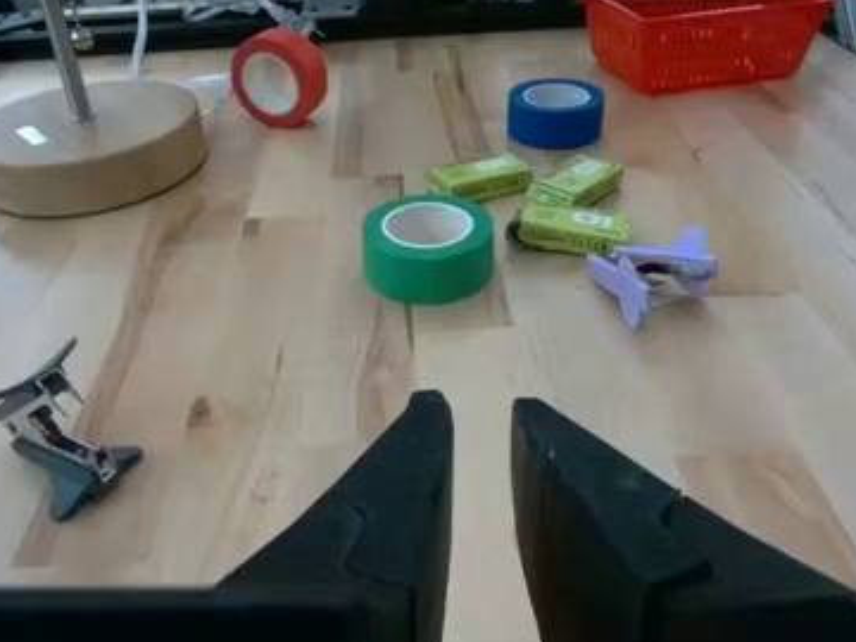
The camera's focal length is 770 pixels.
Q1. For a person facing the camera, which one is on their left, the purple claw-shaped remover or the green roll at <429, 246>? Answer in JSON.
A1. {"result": "the purple claw-shaped remover"}

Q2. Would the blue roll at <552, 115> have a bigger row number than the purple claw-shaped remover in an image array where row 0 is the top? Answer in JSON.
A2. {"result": "no"}

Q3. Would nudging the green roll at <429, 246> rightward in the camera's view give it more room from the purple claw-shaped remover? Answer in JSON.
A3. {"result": "no"}

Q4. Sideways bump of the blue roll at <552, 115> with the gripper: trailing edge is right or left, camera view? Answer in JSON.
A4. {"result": "left"}

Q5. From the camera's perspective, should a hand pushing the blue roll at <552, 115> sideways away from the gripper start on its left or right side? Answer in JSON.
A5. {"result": "left"}

